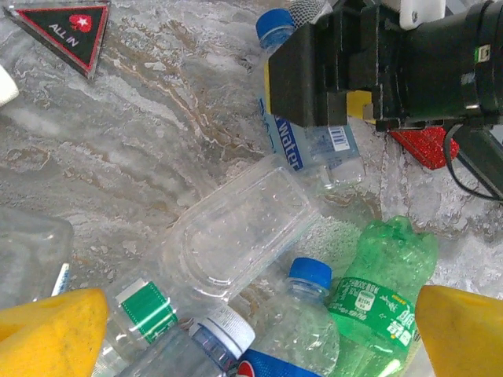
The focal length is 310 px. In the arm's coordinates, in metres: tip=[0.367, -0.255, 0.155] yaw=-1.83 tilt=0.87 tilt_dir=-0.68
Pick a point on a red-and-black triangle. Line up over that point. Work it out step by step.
Red-and-black triangle: pixel (71, 27)
Spot straight below the gripper: (191, 299)
Offset right in the image ≈ -0.091 m
Offset up in the image ≈ 0.182 m
Image right, in the arm's axes = (cos(yaw), sin(yaw)) = (cos(-1.83), sin(-1.83)) = (-0.256, -0.967)
Image up, in the arm's axes = (-sin(yaw), cos(yaw)) = (0.967, -0.256)
Move = offset right * image right + offset up * image up = -0.091 * (-0.256, -0.967) + 0.182 * (0.967, -0.256) = (0.199, 0.041) m
New position = tip + move = (0.367, -0.255) + (0.199, 0.041) = (0.566, -0.214) m
Distance to move = sqrt(0.199^2 + 0.041^2) = 0.203 m
Already lined up (within 0.02 m)? 0.203 >= 0.02, so no
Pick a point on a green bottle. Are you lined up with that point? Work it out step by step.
Green bottle: pixel (372, 301)
Spot straight below the gripper: (191, 299)
Offset right in the image ≈ 0.127 m
Offset up in the image ≈ -0.004 m
Image right, in the arm's axes = (cos(yaw), sin(yaw)) = (cos(-1.83), sin(-1.83)) = (-0.256, -0.967)
Image up, in the arm's axes = (-sin(yaw), cos(yaw)) = (0.967, -0.256)
Move = offset right * image right + offset up * image up = 0.127 * (-0.256, -0.967) + (-0.004) * (0.967, -0.256) = (-0.036, -0.122) m
New position = tip + move = (0.367, -0.255) + (-0.036, -0.122) = (0.331, -0.377) m
Distance to move = sqrt((-0.036)^2 + (-0.122)^2) = 0.127 m
Lined up (within 0.02 m)? 0.127 >= 0.02, so no
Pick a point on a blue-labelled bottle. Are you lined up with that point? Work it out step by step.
Blue-labelled bottle: pixel (324, 155)
Spot straight below the gripper: (191, 299)
Offset right in the image ≈ 0.087 m
Offset up in the image ≈ 0.097 m
Image right, in the arm's axes = (cos(yaw), sin(yaw)) = (cos(-1.83), sin(-1.83)) = (-0.256, -0.967)
Image up, in the arm's axes = (-sin(yaw), cos(yaw)) = (0.967, -0.256)
Move = offset right * image right + offset up * image up = 0.087 * (-0.256, -0.967) + 0.097 * (0.967, -0.256) = (0.072, -0.109) m
New position = tip + move = (0.367, -0.255) + (0.072, -0.109) = (0.439, -0.364) m
Distance to move = sqrt(0.072^2 + (-0.109)^2) = 0.131 m
Lined up (within 0.02 m)? 0.131 >= 0.02, so no
